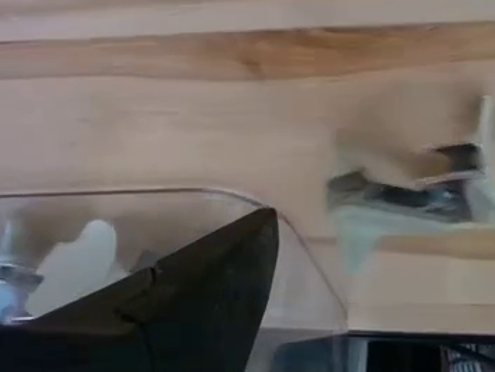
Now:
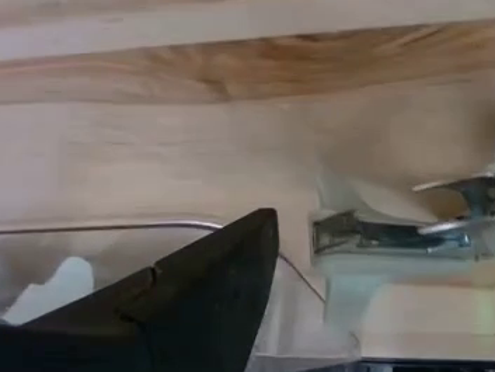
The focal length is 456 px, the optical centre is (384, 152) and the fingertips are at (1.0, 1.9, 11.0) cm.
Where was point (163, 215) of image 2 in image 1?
[188, 180]
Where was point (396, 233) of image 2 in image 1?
[393, 191]
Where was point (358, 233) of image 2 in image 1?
[362, 190]
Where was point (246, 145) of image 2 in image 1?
[273, 116]
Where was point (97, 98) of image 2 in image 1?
[149, 74]
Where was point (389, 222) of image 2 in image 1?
[388, 183]
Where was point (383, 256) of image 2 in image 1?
[382, 209]
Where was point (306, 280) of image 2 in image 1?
[309, 247]
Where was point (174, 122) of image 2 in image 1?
[212, 96]
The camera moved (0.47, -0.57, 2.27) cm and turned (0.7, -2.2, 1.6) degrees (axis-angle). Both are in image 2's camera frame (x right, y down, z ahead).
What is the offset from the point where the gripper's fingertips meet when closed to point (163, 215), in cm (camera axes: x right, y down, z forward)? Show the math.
Same point in image 1: (188, 180)
Lens distortion: small
Without the rotation = (188, 180) rotated by (-0.7, 2.2, -1.6) degrees = (209, 190)
Disparity in x = 209 - 163 = 46 px
Pixels from centre = 209 - 384 = -175 px
Depth = (focal length · move right - pixels from centre · move ahead) / disparity = (456 · 0.47 - (-175) · 2.27) / 46 = (214.32 - (-397.25)) / 46 = 611.57 / 46 = 13.3 cm
Right of the camera = (x - centre x) · depth / focal length = (163 - 384) · 13.3 / 456 = -6.4 cm
Down from the camera = (y - centre y) · depth / focal length = (215 - 152) · 13.3 / 456 = 1.8 cm
Offset = (right, down, depth) - fingertips = (-6.4, 1.8, 13.3) - (1.0, 1.9, 11.0) = (-7.4, -0.1, 2.3) cm
Between the fingers? no
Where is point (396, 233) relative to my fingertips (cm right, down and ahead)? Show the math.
Same point in image 1: (393, 191)
Lens distortion: small
Without the rotation = (393, 191) rotated by (-0.7, 2.2, -1.6) degrees = (412, 196)
Disparity in y = 196 - 233 = -37 px
Pixels from centre = 196 - 152 = 44 px
Depth = (focal length · move down - pixels from centre · move ahead) / disparity = (456 · (-0.57) - 44 · 2.27) / (-37) = (-259.92 - 99.88) / (-37) = -359.8 / (-37) = 9.7 cm
Right of the camera = (x - centre x) · depth / focal length = (396 - 384) · 9.7 / 456 = 0.3 cm
Down from the camera = (y - centre y) · depth / focal length = (233 - 152) · 9.7 / 456 = 1.7 cm
Offset = (right, down, depth) - fingertips = (0.3, 1.7, 9.7) - (1.0, 1.9, 11.0) = (-0.7, -0.2, -1.3) cm
Between the fingers? yes
